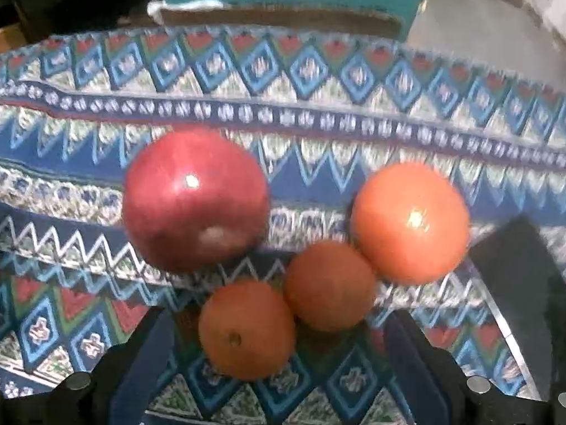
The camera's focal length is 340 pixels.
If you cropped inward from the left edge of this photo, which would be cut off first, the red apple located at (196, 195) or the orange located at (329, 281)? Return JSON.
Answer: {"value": "the red apple"}
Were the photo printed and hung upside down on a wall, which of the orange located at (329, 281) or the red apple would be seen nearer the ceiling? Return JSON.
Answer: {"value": "the orange"}
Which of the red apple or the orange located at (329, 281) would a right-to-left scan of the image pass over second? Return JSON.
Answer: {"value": "the red apple"}
